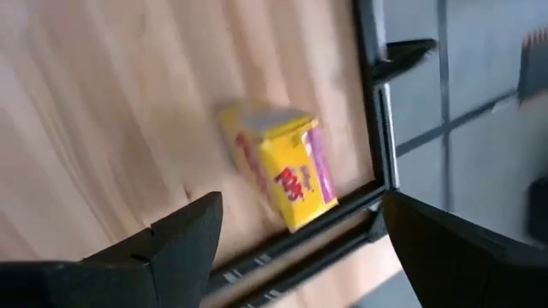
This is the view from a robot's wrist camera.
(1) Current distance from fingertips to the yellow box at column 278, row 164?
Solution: 2.4 in
